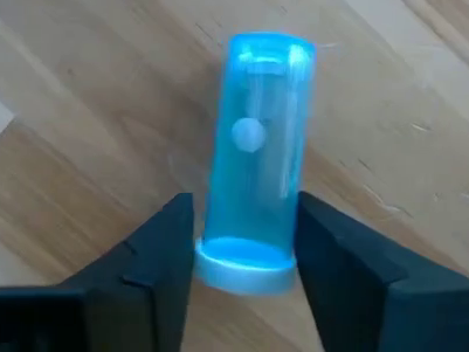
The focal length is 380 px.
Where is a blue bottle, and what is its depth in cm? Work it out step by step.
Position in the image: (245, 266)
Endpoints: (242, 294), (267, 33)
Apparent size = √((267 - 242)² + (294 - 33)²) = 262 px
Real size ≈ 6.3 cm
Depth = focal length · real size / apparent size = 380 · 6.3 / 262 = 9.1 cm
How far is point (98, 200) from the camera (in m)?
0.11
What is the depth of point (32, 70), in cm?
10.8
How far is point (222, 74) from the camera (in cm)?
11.2
